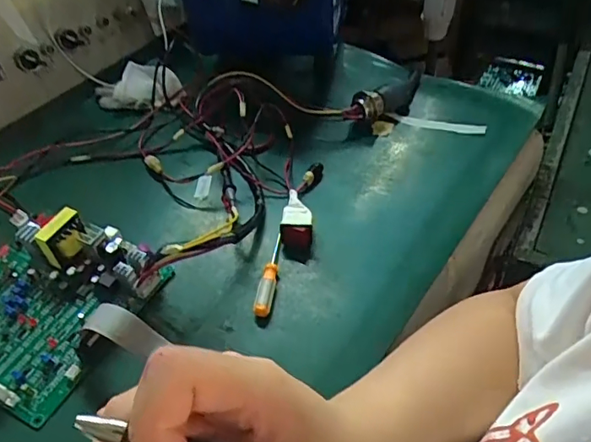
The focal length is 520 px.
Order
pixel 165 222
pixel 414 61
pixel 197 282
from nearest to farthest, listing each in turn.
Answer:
pixel 197 282
pixel 165 222
pixel 414 61

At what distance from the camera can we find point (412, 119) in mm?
630

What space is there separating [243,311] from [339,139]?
24.7cm

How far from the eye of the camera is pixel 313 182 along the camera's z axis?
1.869 feet

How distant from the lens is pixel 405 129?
0.625 metres

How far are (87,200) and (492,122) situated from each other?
1.587 feet

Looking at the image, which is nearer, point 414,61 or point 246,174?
point 246,174

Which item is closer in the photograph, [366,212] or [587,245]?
[366,212]

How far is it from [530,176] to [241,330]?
0.414 metres

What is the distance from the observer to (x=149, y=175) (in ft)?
1.963

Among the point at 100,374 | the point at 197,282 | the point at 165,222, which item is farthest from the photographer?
the point at 165,222

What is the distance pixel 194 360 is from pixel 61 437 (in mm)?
288

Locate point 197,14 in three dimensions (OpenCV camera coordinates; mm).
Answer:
(-120, -251, 639)

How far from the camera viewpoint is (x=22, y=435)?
0.407 metres

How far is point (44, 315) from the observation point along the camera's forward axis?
1.561 feet

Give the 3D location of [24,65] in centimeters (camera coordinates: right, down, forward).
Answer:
(-32.3, -18.5, 62.4)

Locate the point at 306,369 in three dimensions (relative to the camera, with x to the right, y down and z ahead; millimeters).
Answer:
(10, 132, 467)

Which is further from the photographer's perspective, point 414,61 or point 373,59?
point 414,61

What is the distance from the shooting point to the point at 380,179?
0.576 m

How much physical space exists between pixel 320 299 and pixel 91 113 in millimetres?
397

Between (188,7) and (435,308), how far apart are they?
1.489 feet

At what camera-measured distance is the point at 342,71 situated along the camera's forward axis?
73.3 cm

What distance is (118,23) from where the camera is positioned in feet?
2.258
